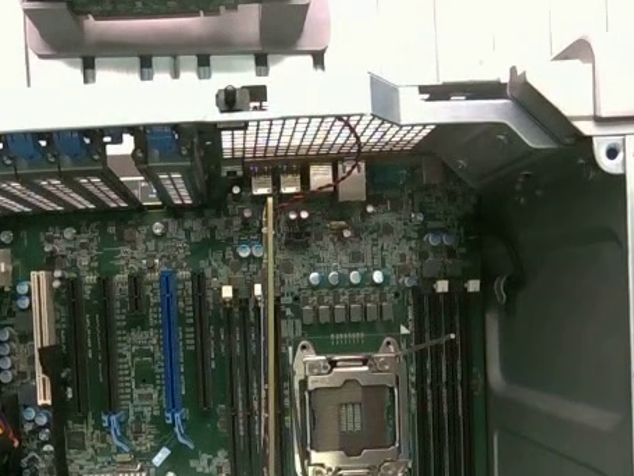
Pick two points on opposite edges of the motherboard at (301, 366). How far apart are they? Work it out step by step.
Physical size ≈ 31.9 cm
Edge pixels: (2, 382), (483, 357)
Apparent size = √((483 − 2)² + (382 − 357)²) = 482 px
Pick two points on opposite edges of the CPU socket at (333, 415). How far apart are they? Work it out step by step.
Physical size ≈ 7.6 cm
Edge pixels: (293, 418), (407, 412)
Apparent size = √((407 − 293)² + (418 − 412)²) = 114 px
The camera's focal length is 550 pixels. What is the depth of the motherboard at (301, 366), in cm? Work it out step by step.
Distance = focal length × physical size ÷ apparent size = 550 × 31.9 ÷ 482 = 36.4 cm
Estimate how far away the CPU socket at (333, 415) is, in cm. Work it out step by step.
Distance = focal length × physical size ÷ apparent size = 550 × 7.6 ÷ 114 = 36.7 cm
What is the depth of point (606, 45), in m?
0.212
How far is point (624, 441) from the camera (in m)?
0.239
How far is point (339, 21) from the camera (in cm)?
37.7
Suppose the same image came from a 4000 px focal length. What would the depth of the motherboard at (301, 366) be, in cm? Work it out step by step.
Distance = focal length × physical size ÷ apparent size = 4000 × 31.9 ÷ 482 = 264.7 cm
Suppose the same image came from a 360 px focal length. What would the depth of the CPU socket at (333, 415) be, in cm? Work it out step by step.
Distance = focal length × physical size ÷ apparent size = 360 × 7.6 ÷ 114 = 24.0 cm
